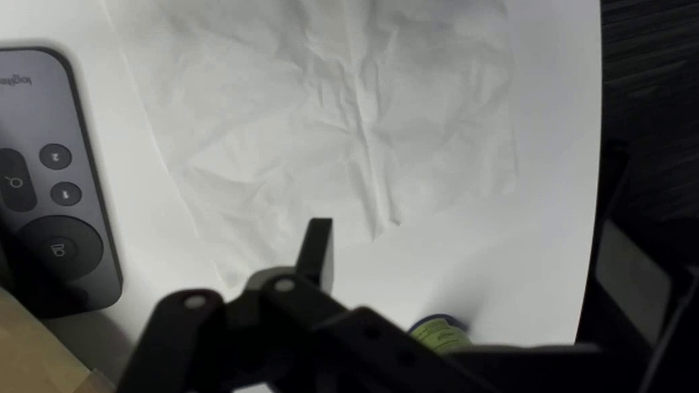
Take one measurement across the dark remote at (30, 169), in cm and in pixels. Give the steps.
True size: about 13.8 cm
Edges: (0, 47), (66, 315)
Apparent size = sqrt((66 - 0)^2 + (315 - 47)^2) = 276 px
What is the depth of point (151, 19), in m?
0.231
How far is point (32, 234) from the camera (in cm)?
24.3
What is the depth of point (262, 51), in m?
0.253
